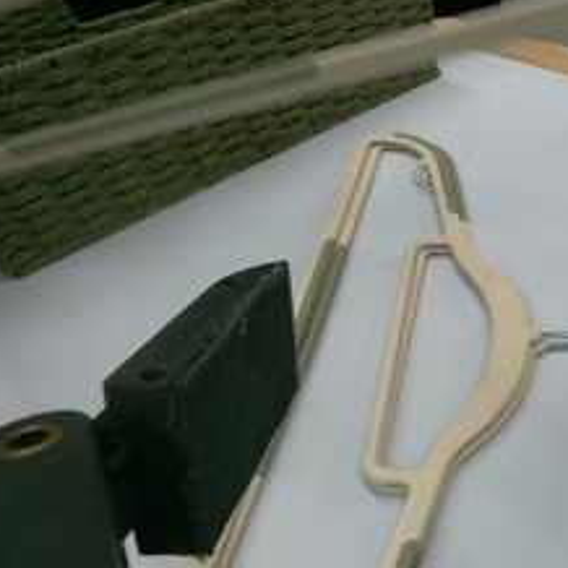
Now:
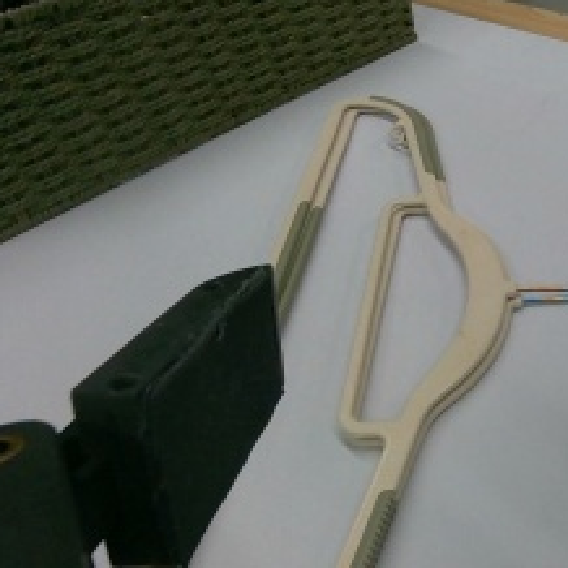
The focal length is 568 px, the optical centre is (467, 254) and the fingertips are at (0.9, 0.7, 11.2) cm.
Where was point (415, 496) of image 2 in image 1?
[440, 544]
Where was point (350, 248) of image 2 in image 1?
[374, 288]
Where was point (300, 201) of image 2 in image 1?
[326, 239]
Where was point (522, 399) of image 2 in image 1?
[546, 448]
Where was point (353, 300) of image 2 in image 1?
[377, 342]
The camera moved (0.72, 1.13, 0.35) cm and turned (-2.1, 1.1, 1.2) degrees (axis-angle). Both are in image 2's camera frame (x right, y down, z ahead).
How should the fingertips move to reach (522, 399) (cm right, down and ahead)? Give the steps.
Same point in image 1: (546, 448)
Lens distortion: small
Without the rotation = (546, 448) rotated by (2.1, -1.1, -1.2) degrees = (538, 423)
Parallax in y = 423 − 399 = 24 px
Pixels from centre = 423 − 254 = 169 px
Depth = (focal length × move down − pixels from centre × move ahead) / parallax = (568 × 1.13 − 169 × 0.35) / 24 = (641.84 − 59.15) / 24 = 582.69 / 24 = 24.3 cm
Right of the camera = (x − centre x) × depth / focal length = (522 − 467) × 24.3 / 568 = 2.4 cm
Down from the camera = (y − centre y) × depth / focal length = (399 − 254) × 24.3 / 568 = 6.2 cm
From the fingertips = (right, down, depth) − fingertips = (2.4, 6.2, 24.3) − (0.9, 0.7, 11.2) = (1.5, 5.5, 13.1) cm
Between the fingers? no
